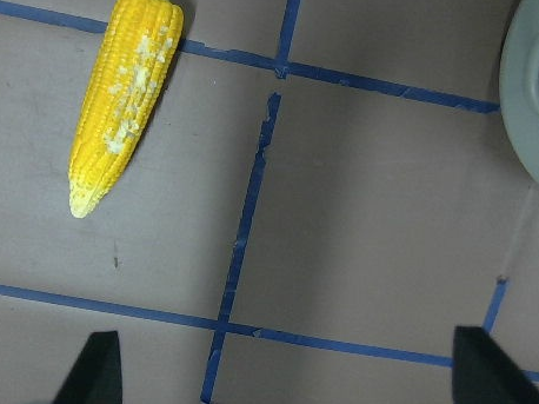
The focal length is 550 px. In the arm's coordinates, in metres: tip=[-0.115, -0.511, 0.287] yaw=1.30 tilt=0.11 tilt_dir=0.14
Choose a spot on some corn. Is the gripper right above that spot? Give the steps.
Corn: at (144, 31)
Spot straight below the gripper: (241, 141)
Gap right in the image ≈ -0.067 m
Gap up in the image ≈ 0.089 m
Image right, in the arm's axes = (cos(yaw), sin(yaw)) = (cos(1.30), sin(1.30)) = (0.267, 0.964)
Image up, in the arm's axes = (-sin(yaw), cos(yaw)) = (-0.964, 0.267)
Move = gap right × image right + gap up × image up = -0.067 × (0.267, 0.964) + 0.089 × (-0.964, 0.267) = (-0.104, -0.041) m
Goal = tip + move = (-0.115, -0.511) + (-0.104, -0.041) = (-0.219, -0.552) m
Length of the move = √((-0.104)² + (-0.041)²) = 0.112 m
Lined up (within 0.02 m)? 0.112 ≥ 0.02, so no
